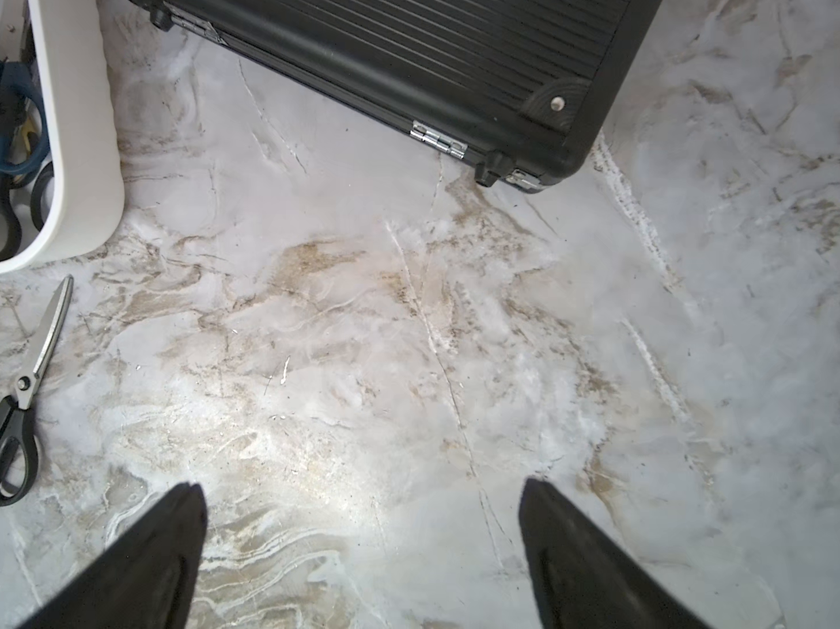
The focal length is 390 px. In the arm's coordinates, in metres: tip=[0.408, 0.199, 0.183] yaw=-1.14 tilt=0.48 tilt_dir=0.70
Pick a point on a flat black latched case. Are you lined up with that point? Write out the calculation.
Flat black latched case: pixel (417, 28)
Where the gripper would land: (401, 362)
Error right in the image: about 0.011 m
Error up in the image: about 0.165 m
Image right, in the arm's axes = (cos(yaw), sin(yaw)) = (cos(-1.14), sin(-1.14)) = (0.418, -0.909)
Image up, in the arm's axes = (-sin(yaw), cos(yaw)) = (0.909, 0.418)
Move = error right * image right + error up * image up = 0.011 * (0.418, -0.909) + 0.165 * (0.909, 0.418) = (0.155, 0.059) m
Goal = tip + move = (0.408, 0.199) + (0.155, 0.059) = (0.563, 0.258) m
Length of the move = sqrt(0.155^2 + 0.059^2) = 0.166 m
Lined up (within 0.02 m)? 0.166 >= 0.02, so no
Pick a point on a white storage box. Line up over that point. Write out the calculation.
White storage box: pixel (83, 117)
Where the gripper would land: (401, 362)
Error right in the image: about -0.187 m
Error up in the image: about 0.141 m
Image right, in the arm's axes = (cos(yaw), sin(yaw)) = (cos(-1.14), sin(-1.14)) = (0.418, -0.909)
Image up, in the arm's axes = (-sin(yaw), cos(yaw)) = (0.909, 0.418)
Move = error right * image right + error up * image up = -0.187 * (0.418, -0.909) + 0.141 * (0.909, 0.418) = (0.050, 0.229) m
Goal = tip + move = (0.408, 0.199) + (0.050, 0.229) = (0.458, 0.428) m
Length of the move = sqrt(0.050^2 + 0.229^2) = 0.234 m
Lined up already (within 0.02 m)? 0.234 >= 0.02, so no
